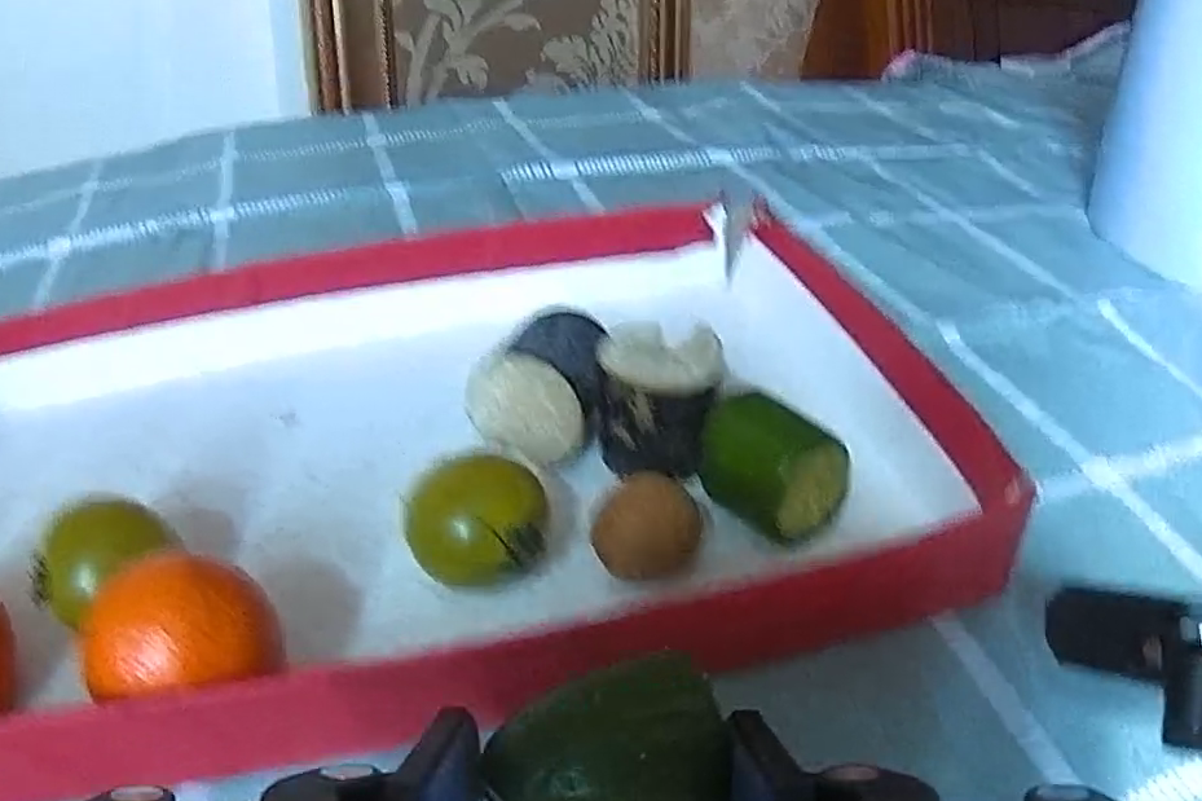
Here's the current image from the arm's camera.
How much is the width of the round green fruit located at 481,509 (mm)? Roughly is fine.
Probably around 33 mm.

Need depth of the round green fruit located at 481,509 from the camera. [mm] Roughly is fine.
Looks like 216 mm.

